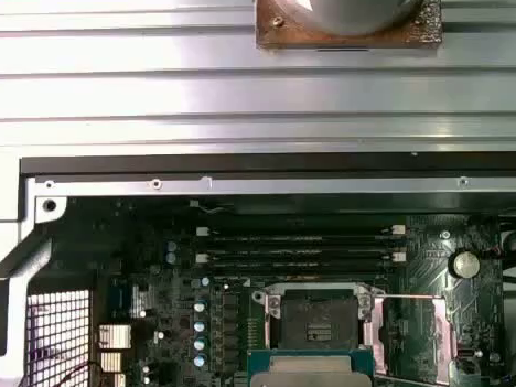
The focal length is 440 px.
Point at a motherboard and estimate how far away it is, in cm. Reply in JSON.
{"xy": [212, 288], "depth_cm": 34.1}
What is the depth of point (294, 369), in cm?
15.5
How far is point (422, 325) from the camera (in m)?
0.337
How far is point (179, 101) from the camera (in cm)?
37.0
